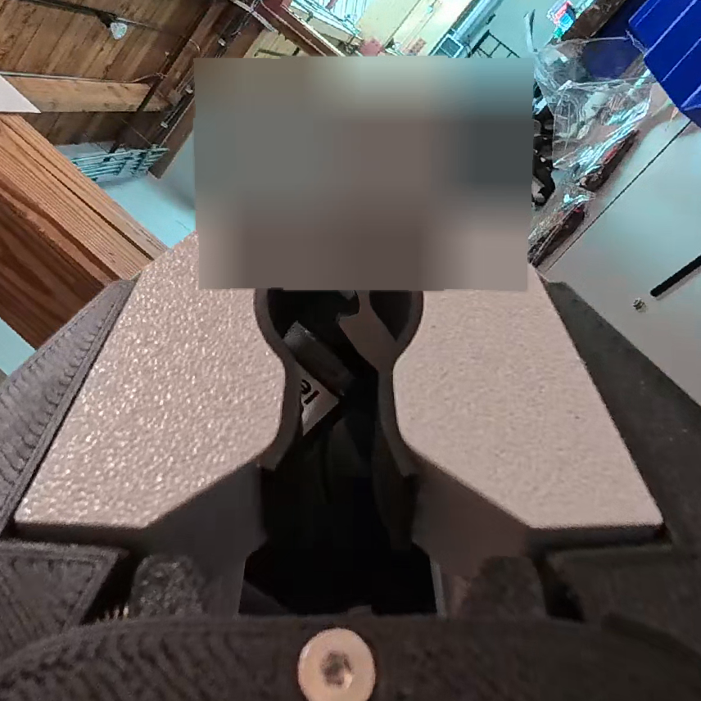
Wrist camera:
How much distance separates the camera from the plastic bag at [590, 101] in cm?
Close to 92.0 centimeters.
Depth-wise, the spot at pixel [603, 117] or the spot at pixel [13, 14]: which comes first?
It looks like the spot at pixel [603, 117] is nearer.
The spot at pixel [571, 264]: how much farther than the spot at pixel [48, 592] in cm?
It's 65.0 centimeters deeper.
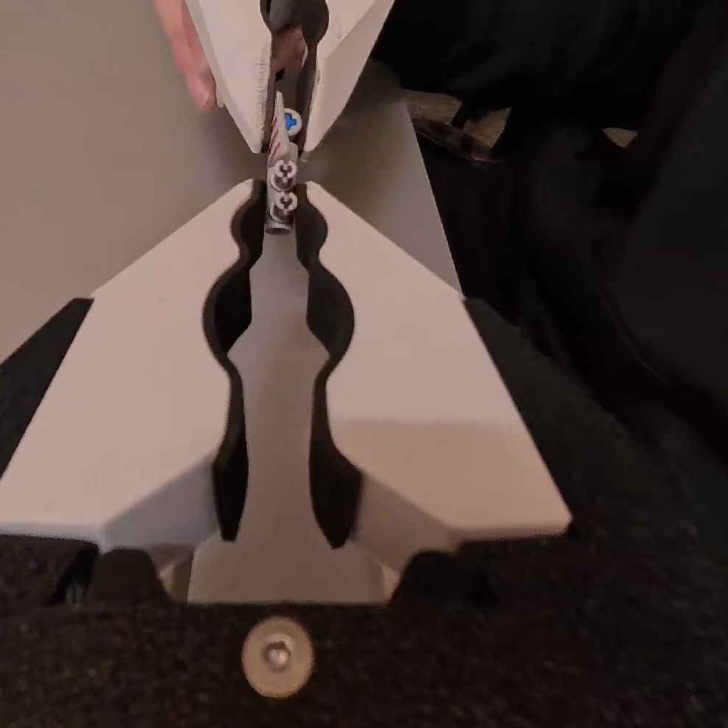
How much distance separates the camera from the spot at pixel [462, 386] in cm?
Close to 8.6 centimeters.
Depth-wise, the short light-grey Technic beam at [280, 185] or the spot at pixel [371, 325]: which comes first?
It looks like the spot at pixel [371, 325] is nearer.
